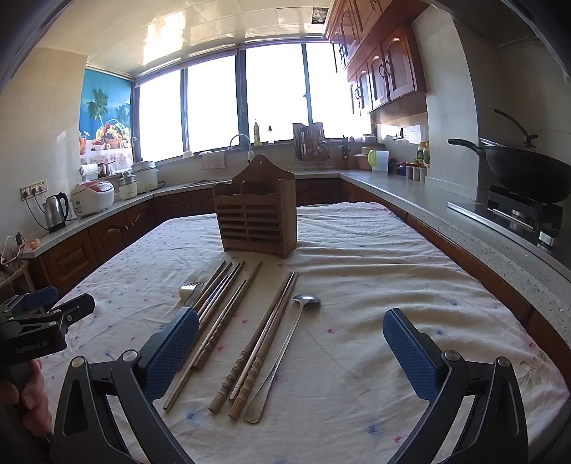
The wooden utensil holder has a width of 6.2 in.
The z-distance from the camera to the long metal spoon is 8.1 in.
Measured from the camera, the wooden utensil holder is 15.0 in away.
